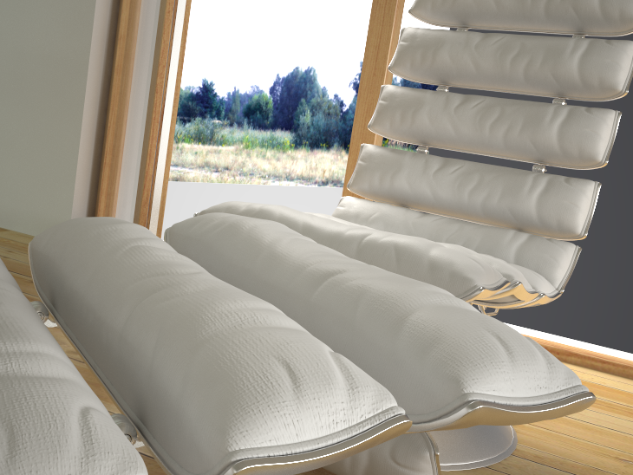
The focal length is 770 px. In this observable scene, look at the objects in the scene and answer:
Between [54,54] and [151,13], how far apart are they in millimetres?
721

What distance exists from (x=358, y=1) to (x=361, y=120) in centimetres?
2292

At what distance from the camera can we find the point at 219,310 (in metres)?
0.53

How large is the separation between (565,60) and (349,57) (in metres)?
23.4

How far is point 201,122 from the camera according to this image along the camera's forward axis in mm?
19988

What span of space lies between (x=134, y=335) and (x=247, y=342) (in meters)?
0.12

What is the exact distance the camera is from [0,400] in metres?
0.41

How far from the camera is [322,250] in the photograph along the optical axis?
0.77m

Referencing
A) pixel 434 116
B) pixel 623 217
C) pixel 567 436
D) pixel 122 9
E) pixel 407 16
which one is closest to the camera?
pixel 567 436

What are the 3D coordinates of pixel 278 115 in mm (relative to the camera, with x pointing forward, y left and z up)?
(22300, 1104, 3559)

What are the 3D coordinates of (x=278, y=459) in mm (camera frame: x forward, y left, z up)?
(426, 21, -122)

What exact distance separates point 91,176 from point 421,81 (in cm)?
135

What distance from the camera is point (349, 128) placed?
2518 centimetres

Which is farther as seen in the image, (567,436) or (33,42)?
(33,42)

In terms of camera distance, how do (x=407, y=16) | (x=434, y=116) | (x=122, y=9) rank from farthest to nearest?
(x=122, y=9) > (x=407, y=16) > (x=434, y=116)

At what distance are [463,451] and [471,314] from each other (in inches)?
34.4

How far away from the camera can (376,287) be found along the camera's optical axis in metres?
0.63

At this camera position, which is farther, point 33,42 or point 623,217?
point 33,42

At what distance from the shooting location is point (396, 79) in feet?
7.57

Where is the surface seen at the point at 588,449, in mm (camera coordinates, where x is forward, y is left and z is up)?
(1546, -533, -415)

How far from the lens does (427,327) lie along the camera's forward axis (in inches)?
22.2

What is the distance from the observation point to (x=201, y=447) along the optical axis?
0.44m

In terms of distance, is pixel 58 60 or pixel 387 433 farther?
pixel 58 60
